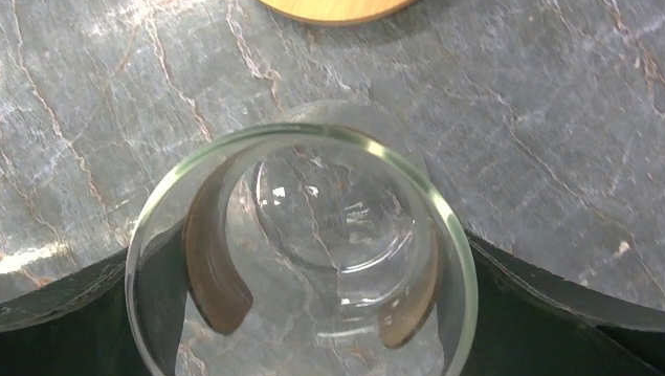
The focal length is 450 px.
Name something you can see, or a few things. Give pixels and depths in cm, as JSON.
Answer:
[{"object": "stone table", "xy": [606, 79], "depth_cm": 20.7}]

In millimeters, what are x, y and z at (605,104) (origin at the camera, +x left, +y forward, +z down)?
(-125, 208, -38)

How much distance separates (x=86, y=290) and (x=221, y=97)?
0.148 metres

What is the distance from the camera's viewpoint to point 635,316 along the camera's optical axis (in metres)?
0.071

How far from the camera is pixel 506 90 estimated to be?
21.0 centimetres

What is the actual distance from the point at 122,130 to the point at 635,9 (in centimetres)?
24.8

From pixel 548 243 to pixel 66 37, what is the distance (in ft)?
0.850

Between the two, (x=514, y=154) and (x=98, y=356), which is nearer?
(x=98, y=356)

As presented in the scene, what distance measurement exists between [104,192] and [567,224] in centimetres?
23.2

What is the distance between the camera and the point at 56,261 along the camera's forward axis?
0.239 metres

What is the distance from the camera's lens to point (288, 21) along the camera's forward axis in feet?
0.693

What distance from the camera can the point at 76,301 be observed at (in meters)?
0.081

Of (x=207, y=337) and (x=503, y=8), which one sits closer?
(x=503, y=8)

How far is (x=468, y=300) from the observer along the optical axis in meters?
0.111

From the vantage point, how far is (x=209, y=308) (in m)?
0.134

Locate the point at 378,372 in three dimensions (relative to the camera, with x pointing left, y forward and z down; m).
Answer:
(-0.023, 0.235, 0.094)

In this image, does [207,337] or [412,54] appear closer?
[412,54]

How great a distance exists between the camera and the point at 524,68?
0.208 m
